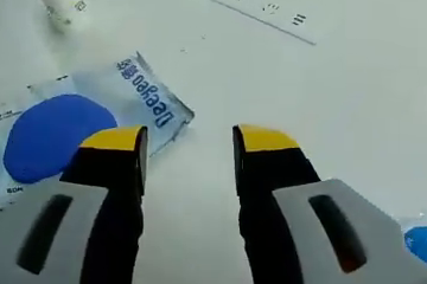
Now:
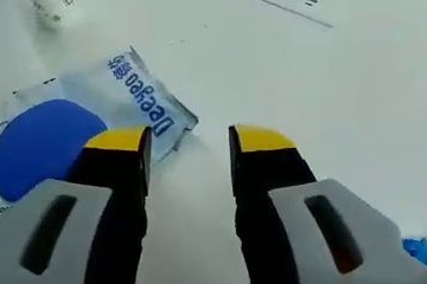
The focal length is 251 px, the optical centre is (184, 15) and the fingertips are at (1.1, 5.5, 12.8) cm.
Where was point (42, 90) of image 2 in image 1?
[55, 85]
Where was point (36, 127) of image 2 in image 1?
[50, 117]
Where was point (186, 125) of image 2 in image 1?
[184, 119]
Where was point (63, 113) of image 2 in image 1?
[75, 106]
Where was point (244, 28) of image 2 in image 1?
[237, 42]
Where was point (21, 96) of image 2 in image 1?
[36, 90]
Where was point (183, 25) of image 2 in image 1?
[183, 36]
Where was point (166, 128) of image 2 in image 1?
[167, 121]
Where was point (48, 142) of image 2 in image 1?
[61, 130]
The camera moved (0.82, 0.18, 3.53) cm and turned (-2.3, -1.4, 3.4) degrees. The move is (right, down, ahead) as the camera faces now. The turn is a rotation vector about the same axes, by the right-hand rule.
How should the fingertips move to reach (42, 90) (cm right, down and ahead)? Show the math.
Match in image 1: (55, 85)
Lens distortion: too large to triangulate
Estimated depth ≈ 19.9 cm
Right of the camera ≈ -13.3 cm
Down from the camera ≈ 7.0 cm
From the fingertips = (right, down, depth) - fingertips = (-13.3, 7.0, 19.9) - (1.1, 5.5, 12.8) = (-14.4, 1.5, 7.1) cm
Between the fingers? no
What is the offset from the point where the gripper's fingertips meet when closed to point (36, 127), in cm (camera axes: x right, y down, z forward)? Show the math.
Match in image 1: (50, 117)
Lens distortion: too large to triangulate
Estimated depth ≈ 16.3 cm
Right of the camera ≈ -12.1 cm
Down from the camera ≈ 9.1 cm
From the fingertips = (right, down, depth) - fingertips = (-12.1, 9.1, 16.3) - (1.1, 5.5, 12.8) = (-13.2, 3.6, 3.5) cm
Between the fingers? no
